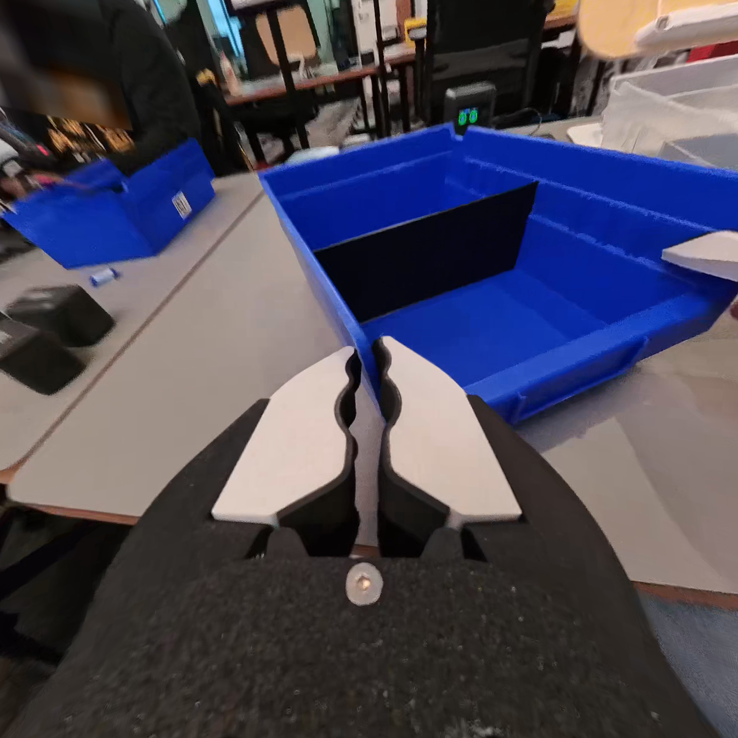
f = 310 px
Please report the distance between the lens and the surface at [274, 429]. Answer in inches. The surface at [274, 429] sits about 3.3 inches away.
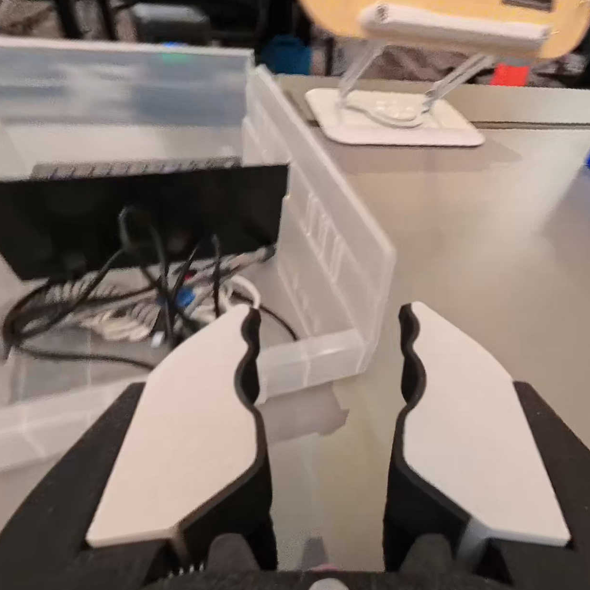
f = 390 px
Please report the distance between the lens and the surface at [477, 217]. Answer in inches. The surface at [477, 217] sits about 15.9 inches away.
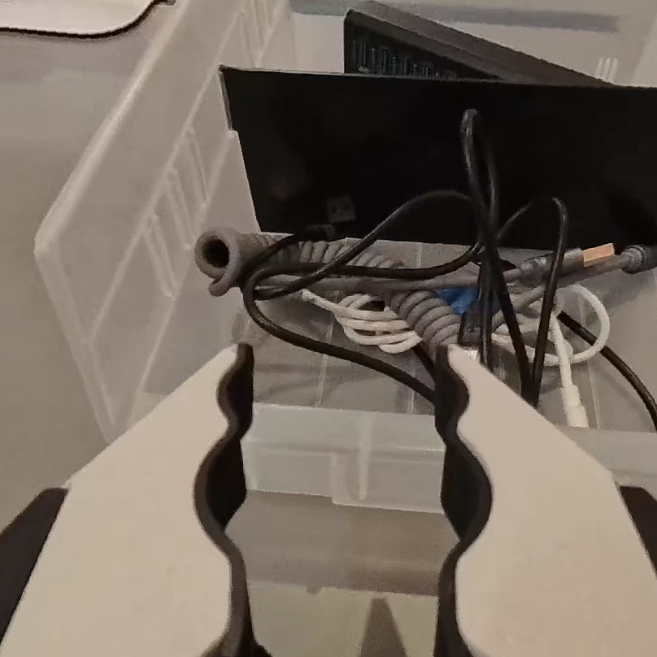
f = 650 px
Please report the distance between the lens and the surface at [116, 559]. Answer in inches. The surface at [116, 559] sits about 3.1 inches away.
